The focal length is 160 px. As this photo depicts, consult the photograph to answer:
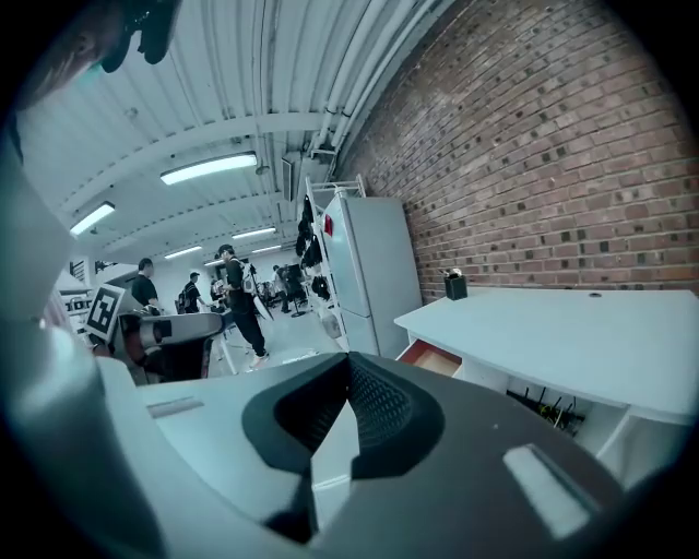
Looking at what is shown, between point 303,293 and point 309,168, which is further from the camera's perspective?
point 303,293

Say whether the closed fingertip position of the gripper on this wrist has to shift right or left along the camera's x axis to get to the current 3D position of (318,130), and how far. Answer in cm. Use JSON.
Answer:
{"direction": "left", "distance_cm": 35.8}

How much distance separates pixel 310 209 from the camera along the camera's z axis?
155.6 centimetres

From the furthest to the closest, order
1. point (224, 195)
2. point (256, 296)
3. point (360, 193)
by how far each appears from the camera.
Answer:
point (224, 195) > point (256, 296) > point (360, 193)

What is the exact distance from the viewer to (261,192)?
3.012 m

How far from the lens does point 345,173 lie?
7.100 feet

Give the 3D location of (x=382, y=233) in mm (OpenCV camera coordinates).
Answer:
(240, -281, 1154)

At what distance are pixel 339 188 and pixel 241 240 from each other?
435.1 cm

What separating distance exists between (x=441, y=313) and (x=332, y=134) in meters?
2.196

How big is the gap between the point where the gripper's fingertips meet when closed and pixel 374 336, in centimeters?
107.3

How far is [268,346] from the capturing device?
99.18 inches

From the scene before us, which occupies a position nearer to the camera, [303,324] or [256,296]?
[256,296]

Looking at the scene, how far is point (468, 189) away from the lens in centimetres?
77.7

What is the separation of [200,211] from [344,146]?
3174 millimetres

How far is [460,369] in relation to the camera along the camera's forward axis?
0.474m

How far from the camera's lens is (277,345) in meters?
2.522

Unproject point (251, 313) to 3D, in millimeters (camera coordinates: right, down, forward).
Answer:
(-1345, 577, 2049)

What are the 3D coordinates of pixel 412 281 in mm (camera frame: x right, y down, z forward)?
(495, 71, 1249)

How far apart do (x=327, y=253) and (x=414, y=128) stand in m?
1.268

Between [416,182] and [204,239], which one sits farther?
[204,239]

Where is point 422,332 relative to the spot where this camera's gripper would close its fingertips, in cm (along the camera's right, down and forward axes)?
(28.6, 17.9, 47.6)

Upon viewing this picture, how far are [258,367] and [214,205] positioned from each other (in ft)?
10.582

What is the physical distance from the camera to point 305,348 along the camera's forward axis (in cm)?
223.7

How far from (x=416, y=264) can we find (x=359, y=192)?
1.027 meters

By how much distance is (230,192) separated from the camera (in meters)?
2.619

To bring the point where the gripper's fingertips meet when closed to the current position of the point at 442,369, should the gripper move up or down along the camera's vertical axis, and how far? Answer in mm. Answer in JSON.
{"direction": "down", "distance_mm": 377}

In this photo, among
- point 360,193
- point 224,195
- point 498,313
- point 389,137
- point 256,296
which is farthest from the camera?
point 224,195
